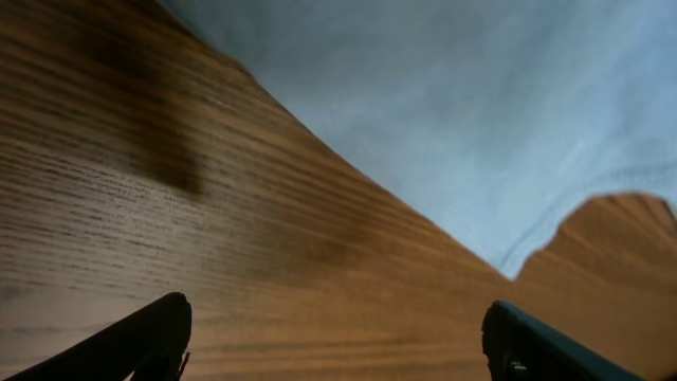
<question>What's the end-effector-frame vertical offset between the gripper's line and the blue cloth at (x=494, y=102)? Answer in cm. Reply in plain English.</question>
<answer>In the eye-in-hand camera, the up/down gap between the gripper's aim and the blue cloth at (x=494, y=102) is 5 cm up.</answer>
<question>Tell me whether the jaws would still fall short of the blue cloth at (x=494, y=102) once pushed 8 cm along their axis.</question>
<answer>No</answer>
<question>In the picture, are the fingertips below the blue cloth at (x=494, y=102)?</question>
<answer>Yes.</answer>
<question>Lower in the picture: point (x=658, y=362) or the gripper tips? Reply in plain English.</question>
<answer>Point (x=658, y=362) is lower in the picture.</answer>
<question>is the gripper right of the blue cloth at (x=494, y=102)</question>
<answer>No</answer>
